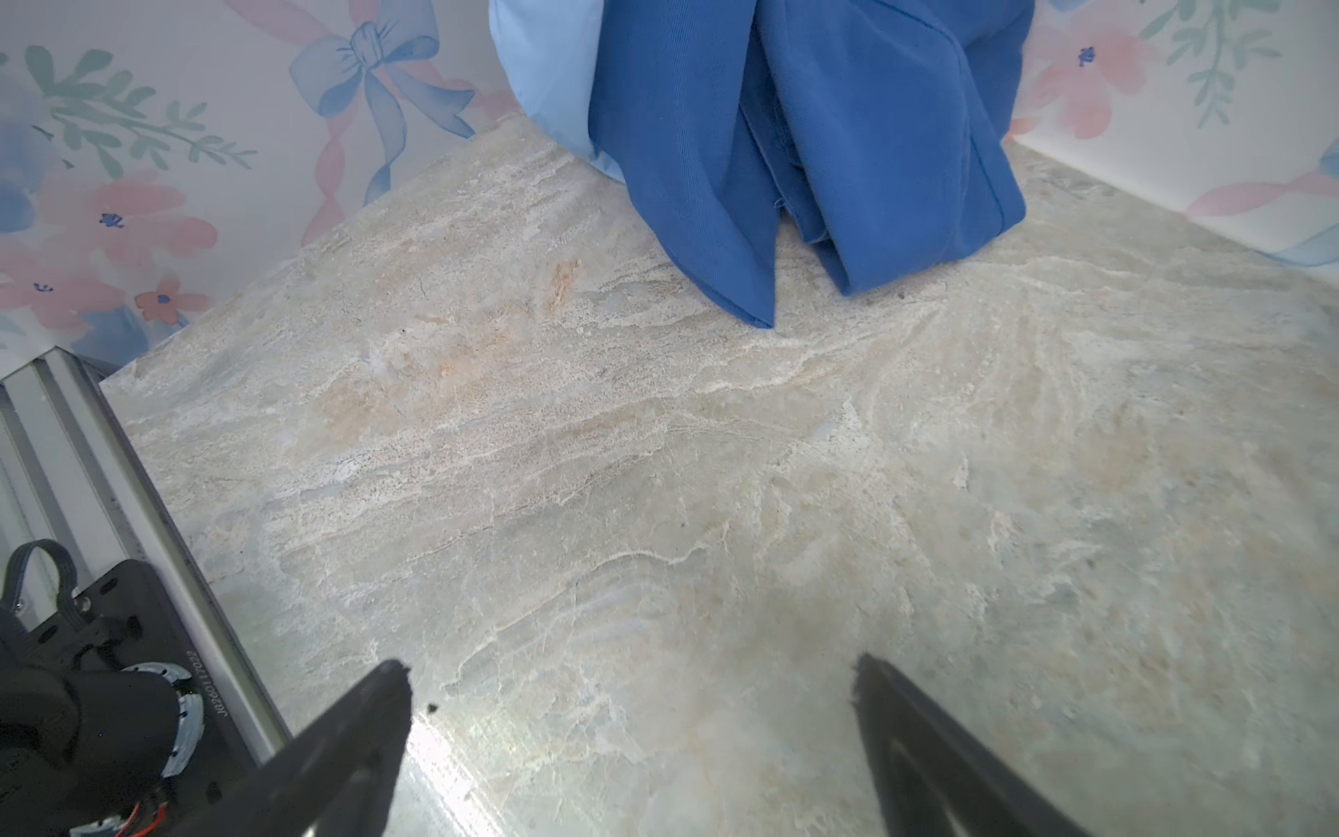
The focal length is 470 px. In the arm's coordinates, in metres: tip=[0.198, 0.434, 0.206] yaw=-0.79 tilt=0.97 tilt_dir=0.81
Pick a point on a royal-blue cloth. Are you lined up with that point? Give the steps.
Royal-blue cloth: pixel (830, 109)
Spot straight below the gripper: (644, 689)
Gap right in the picture ≈ 0.136 m
Gap up in the picture ≈ 0.329 m
Picture right, in the arm's axes = (cos(yaw), sin(yaw)) = (cos(-0.79), sin(-0.79)) = (0.704, -0.710)
Picture up, in the arm's axes = (-sin(yaw), cos(yaw)) = (0.710, 0.704)
Move = gap right · picture right + gap up · picture up = 0.136 · (0.704, -0.710) + 0.329 · (0.710, 0.704) = (0.329, 0.135) m
New position = tip + move = (0.198, 0.434) + (0.329, 0.135) = (0.527, 0.569) m
Distance to move = √(0.329² + 0.135²) = 0.356 m
Lined up (within 0.02 m)? 0.356 ≥ 0.02, so no
